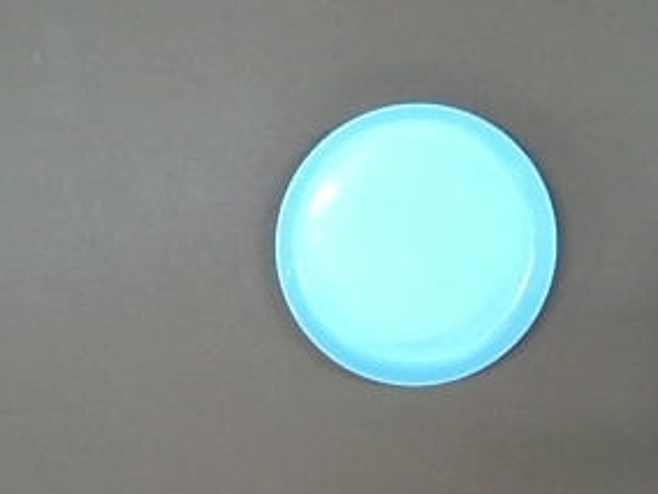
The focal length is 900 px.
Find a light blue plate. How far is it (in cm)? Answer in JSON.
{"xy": [415, 235], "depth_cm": 60.6}
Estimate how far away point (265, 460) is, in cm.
64.7
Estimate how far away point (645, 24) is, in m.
0.578
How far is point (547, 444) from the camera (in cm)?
62.7
